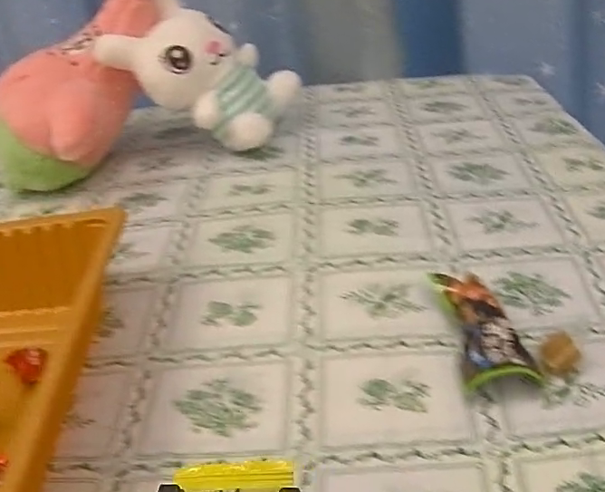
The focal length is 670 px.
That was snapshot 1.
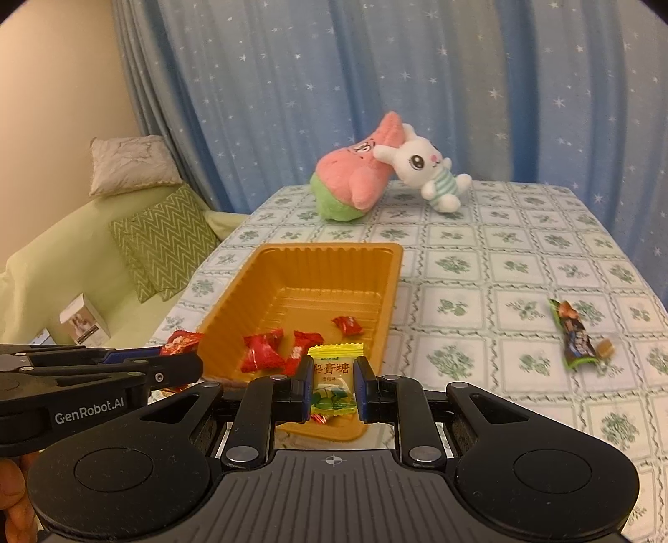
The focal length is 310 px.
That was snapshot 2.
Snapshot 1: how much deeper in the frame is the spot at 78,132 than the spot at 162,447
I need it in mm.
225
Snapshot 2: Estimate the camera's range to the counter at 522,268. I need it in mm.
410
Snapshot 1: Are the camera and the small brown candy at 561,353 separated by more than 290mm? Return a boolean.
True
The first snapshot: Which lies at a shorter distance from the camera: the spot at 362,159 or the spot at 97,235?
spot at 97,235
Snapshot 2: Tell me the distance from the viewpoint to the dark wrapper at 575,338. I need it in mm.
279
